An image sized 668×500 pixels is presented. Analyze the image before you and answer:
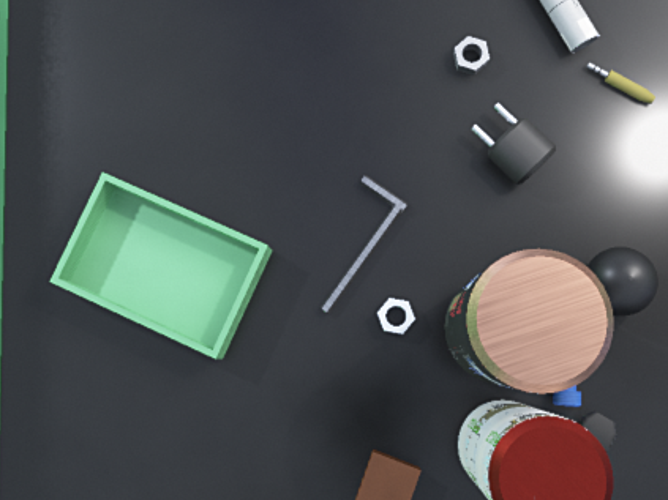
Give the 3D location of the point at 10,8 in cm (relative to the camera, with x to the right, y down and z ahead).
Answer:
(-21.4, -16.0, 53.7)

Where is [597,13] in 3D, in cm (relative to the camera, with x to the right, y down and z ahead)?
(16.4, -14.8, 51.8)

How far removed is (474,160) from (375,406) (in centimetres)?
16.2

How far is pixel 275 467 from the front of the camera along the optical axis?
492mm

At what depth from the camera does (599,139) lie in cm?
50.8

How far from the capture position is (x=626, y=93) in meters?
0.511

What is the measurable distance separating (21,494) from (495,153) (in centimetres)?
35.3

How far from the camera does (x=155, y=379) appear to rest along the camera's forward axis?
502mm

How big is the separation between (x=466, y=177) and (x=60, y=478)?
0.309 meters

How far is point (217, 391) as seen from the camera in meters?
0.499

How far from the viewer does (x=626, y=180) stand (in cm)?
50.4

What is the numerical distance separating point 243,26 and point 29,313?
228mm

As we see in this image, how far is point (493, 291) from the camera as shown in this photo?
37.8 centimetres

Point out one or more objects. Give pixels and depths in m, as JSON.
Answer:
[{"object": "tray", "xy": [161, 265], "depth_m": 0.507}, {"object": "hex key", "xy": [370, 245], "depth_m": 0.500}, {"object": "ball", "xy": [626, 278], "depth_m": 0.457}, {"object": "plug", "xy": [599, 428], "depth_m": 0.477}, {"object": "nut", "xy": [408, 316], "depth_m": 0.489}, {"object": "can", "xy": [531, 322], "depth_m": 0.375}]

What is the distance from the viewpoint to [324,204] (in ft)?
1.675
